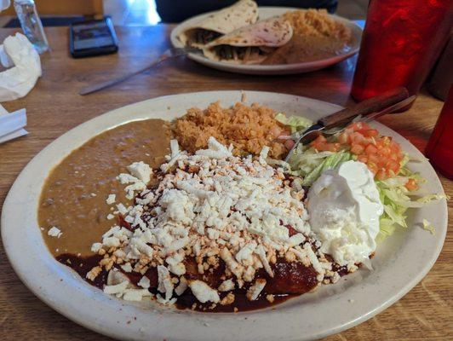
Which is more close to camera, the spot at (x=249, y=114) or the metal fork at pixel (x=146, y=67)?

The spot at (x=249, y=114).

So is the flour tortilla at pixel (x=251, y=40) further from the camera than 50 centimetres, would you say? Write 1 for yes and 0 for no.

1

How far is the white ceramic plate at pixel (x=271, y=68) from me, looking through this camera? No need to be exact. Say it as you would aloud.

Sixty-eight centimetres.

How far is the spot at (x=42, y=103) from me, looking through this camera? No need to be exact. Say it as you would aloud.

Sixty-seven centimetres.

